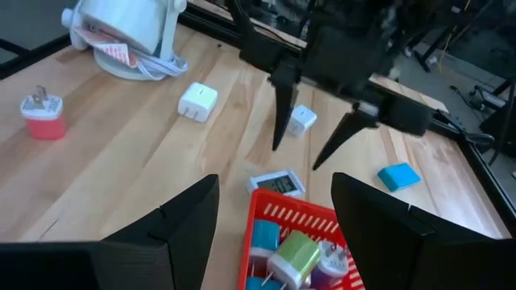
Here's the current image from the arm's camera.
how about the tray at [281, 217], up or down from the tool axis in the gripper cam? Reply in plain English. Down from the camera's view.
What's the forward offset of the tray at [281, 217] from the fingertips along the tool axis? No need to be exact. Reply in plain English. Roughly 4 inches ahead of the tips.
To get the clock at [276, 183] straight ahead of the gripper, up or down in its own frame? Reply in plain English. Shift down.
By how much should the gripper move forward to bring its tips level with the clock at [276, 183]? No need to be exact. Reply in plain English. 7 inches forward.
